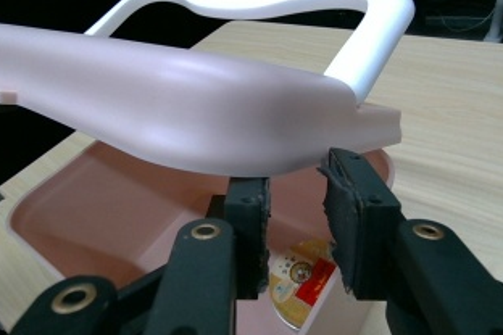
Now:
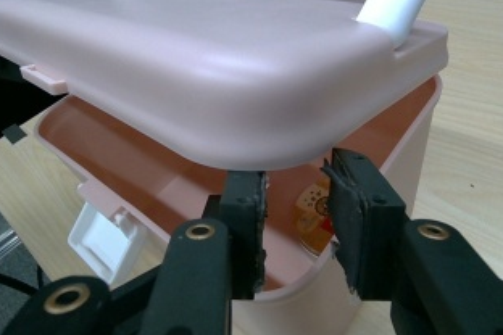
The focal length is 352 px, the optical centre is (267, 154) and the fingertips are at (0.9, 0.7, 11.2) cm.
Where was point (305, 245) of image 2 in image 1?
[281, 316]
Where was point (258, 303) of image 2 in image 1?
out of view
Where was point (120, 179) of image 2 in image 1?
[95, 252]
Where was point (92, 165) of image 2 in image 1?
[65, 247]
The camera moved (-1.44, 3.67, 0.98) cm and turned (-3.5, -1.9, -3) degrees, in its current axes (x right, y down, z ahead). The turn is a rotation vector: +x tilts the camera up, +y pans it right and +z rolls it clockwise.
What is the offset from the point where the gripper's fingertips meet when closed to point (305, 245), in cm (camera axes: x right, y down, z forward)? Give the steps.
Same point in image 1: (281, 316)
Lens distortion: small
Without the rotation = (281, 316) rotated by (3.5, 1.9, 3) degrees = (284, 292)
Parallax in y = 292 − 245 = 47 px
Pixels from centre = 292 − 154 = 138 px
Depth = (focal length × move down − pixels from centre × move ahead) / parallax = (352 × 3.67 − 138 × 0.98) / 47 = (1291.84 − 135.24) / 47 = 1156.6 / 47 = 24.6 cm
Right of the camera = (x − centre x) × depth / focal length = (305 − 267) × 24.6 / 352 = 2.7 cm
Down from the camera = (y − centre y) × depth / focal length = (245 − 154) × 24.6 / 352 = 6.4 cm
Offset = (right, down, depth) − fingertips = (2.7, 6.4, 24.6) − (0.9, 0.7, 11.2) = (1.8, 5.7, 13.4) cm
If I closed now, would that point be between the fingertips? no
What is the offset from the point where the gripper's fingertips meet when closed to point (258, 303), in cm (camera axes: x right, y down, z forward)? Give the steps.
Same point in image 1: out of view, so can't triangulate
Depth ≈ 10.5 cm
Right of the camera = (x − centre x) × depth / focal length = (258 − 267) × 10.5 / 352 = -0.3 cm
Down from the camera = (y − centre y) × depth / focal length = (303 − 154) × 10.5 / 352 = 4.4 cm
Offset = (right, down, depth) − fingertips = (-0.3, 4.4, 10.5) − (0.9, 0.7, 11.2) = (-1.2, 3.7, -0.7) cm
If I closed now, would that point be between the fingertips? no
